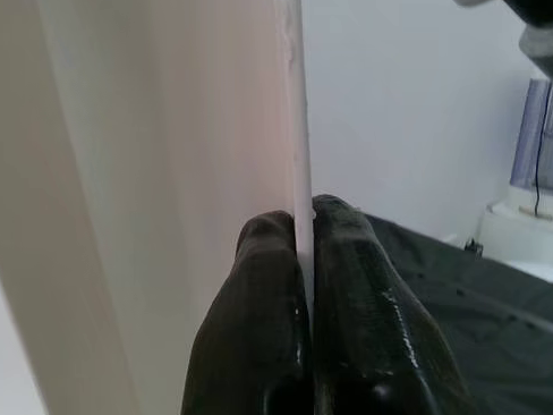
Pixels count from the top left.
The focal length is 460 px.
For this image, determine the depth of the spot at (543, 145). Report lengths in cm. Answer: About 91.8 centimeters.
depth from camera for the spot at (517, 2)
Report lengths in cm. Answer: About 15.8 centimeters.
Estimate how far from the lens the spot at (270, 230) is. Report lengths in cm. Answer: About 7.9 centimeters.
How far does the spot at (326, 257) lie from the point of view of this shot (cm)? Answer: About 6.9 centimeters.
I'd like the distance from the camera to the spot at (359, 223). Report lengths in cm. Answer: About 7.6 centimeters.
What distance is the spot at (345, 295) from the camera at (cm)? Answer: About 6.3 centimeters.
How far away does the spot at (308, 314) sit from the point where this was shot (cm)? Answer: About 6.9 centimeters.
